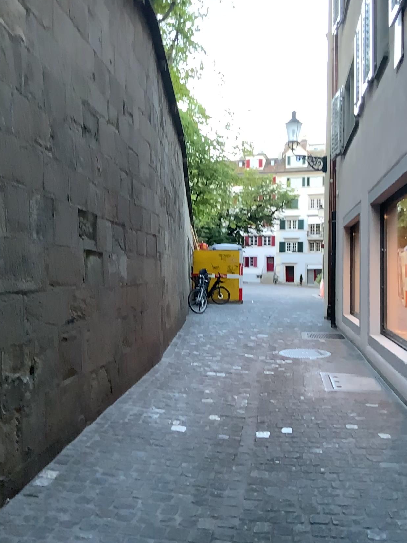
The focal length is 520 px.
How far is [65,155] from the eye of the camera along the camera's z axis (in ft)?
12.0

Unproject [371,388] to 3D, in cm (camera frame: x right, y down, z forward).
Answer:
(160, 111, 502)

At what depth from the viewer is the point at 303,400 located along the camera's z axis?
15.4 feet

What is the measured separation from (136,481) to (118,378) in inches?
79.3

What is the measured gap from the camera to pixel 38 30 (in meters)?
3.29

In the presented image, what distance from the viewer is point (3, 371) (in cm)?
271

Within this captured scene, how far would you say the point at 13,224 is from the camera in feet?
9.38

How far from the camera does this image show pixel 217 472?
3.22 m

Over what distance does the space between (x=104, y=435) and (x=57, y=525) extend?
4.01ft

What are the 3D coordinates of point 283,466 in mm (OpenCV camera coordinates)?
(496, 1212, 3277)

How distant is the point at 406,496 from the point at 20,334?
2.27 m

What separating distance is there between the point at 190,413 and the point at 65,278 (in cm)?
162

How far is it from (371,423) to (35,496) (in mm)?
2501

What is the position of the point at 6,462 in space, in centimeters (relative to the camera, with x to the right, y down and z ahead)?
(-102, 98, 272)

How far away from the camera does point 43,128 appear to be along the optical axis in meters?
3.29

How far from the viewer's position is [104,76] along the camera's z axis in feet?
15.8

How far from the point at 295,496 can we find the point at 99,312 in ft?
7.32

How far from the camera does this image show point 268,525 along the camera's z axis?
102 inches
